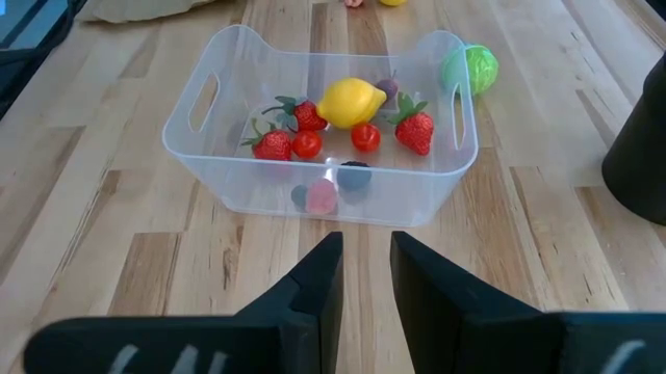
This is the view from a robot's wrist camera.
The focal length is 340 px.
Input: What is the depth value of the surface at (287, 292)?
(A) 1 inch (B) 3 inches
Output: (B)
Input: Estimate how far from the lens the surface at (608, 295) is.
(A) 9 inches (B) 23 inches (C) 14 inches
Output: (A)
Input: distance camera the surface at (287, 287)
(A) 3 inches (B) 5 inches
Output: (A)
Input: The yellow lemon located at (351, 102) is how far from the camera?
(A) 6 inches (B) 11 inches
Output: (B)
